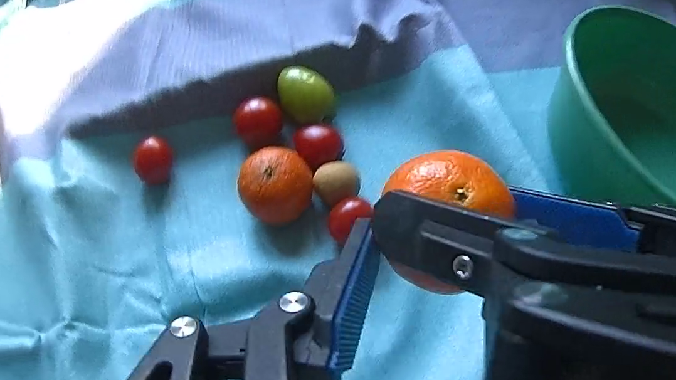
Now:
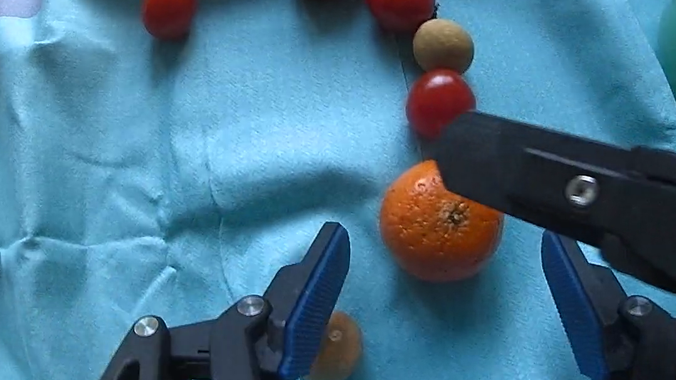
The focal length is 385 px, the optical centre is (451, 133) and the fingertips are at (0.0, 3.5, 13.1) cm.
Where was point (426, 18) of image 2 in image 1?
[331, 159]
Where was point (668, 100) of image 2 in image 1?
[537, 181]
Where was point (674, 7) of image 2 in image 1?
[556, 90]
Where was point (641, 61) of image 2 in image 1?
[511, 154]
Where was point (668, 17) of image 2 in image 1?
[553, 99]
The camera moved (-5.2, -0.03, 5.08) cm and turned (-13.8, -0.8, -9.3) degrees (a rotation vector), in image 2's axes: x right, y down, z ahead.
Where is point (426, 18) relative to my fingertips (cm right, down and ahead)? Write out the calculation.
Match in image 1: (331, 159)
Lens distortion: small
With the camera's turn undone = (331, 159) rotated by (13.8, 0.8, 9.3) degrees = (340, 46)
Shift in x = 340 - 426 = -86 px
Pixels from centre = 340 - 451 = -111 px
Depth = (focal length * move right - pixels from centre * move ahead) / shift = (385 * (-5.2) - (-111) * 5.08) / (-86) = (-2002 - (-563.88)) / (-86) = -1438.12 / (-86) = 16.7 cm
Right of the camera ~ -1.1 cm
Down from the camera ~ -5.2 cm
From the fingertips = (right, down, depth) - fingertips = (-1.1, -5.2, 16.7) - (0.0, 3.5, 13.1) = (-1.1, -8.7, 3.6) cm
Is that point where the fingertips would close? no
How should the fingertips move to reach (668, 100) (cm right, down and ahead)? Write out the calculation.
Match in image 1: (537, 181)
Lens distortion: too large to triangulate
Depth ~ 16.2 cm
Right of the camera ~ 10.3 cm
Down from the camera ~ -1.6 cm
From the fingertips = (right, down, depth) - fingertips = (10.3, -1.6, 16.2) - (0.0, 3.5, 13.1) = (10.3, -5.1, 3.1) cm
Is that point where the fingertips would close? no
